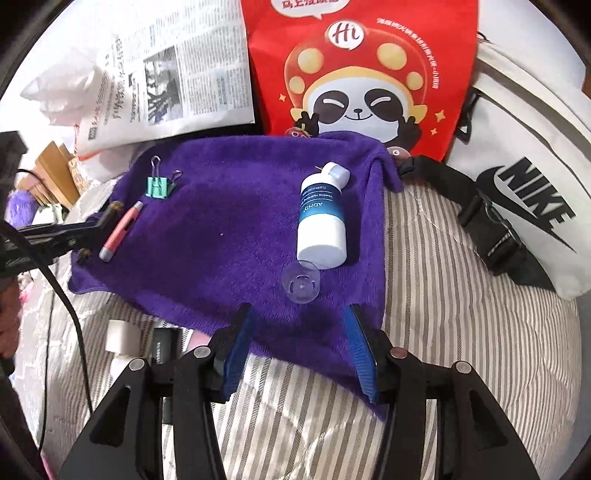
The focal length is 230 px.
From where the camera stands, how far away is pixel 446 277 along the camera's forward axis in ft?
0.552

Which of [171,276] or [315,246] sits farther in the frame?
[171,276]

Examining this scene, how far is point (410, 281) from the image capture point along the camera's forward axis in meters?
0.170

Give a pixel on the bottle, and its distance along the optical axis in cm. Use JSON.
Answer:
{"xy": [321, 221], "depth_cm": 15.9}

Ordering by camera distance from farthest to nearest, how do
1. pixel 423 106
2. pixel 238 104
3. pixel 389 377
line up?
pixel 238 104
pixel 423 106
pixel 389 377

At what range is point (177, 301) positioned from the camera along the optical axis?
0.170 m

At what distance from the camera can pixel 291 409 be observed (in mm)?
124

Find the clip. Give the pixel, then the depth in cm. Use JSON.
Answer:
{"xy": [159, 184], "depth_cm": 23.8}

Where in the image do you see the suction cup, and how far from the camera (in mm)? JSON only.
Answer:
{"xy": [301, 282], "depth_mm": 172}

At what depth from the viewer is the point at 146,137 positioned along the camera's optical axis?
224 millimetres

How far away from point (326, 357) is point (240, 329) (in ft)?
0.167

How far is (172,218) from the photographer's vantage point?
0.223 m

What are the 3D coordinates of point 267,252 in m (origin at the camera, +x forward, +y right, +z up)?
(0.189, -0.027, -0.002)

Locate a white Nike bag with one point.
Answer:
(524,184)

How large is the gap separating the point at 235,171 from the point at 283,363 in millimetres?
216

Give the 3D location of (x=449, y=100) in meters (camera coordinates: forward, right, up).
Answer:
(0.155, 0.151, 0.152)

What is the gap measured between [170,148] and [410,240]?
326mm

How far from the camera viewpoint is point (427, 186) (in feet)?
0.753

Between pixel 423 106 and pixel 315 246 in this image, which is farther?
pixel 423 106

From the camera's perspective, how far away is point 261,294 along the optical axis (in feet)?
0.558

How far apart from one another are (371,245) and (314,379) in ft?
0.327
